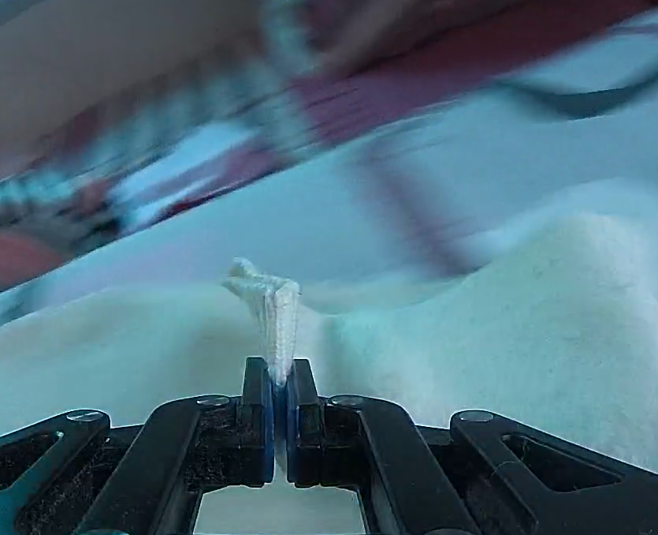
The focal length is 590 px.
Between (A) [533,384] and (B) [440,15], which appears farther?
(B) [440,15]

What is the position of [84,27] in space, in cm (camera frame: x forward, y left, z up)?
(155.7, 72.9, 72.2)

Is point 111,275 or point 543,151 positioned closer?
point 543,151

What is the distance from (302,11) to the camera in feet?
3.714

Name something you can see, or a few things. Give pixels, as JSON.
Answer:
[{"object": "cream shirt", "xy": [552, 317]}]

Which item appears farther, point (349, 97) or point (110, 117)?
point (110, 117)

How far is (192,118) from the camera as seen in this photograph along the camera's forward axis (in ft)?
4.177

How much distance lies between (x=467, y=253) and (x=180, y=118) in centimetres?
116.0

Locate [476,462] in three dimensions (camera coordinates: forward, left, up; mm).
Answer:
(79, -21, -28)

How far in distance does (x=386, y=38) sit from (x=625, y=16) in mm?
480

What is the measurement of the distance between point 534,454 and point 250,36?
5.545 feet

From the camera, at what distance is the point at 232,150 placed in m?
0.993

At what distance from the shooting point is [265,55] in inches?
56.41

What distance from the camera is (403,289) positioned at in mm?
267

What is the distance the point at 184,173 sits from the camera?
985mm

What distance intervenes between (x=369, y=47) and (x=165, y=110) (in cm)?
56.9

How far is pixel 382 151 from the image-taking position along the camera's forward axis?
0.369m

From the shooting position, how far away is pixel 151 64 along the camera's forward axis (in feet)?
5.433
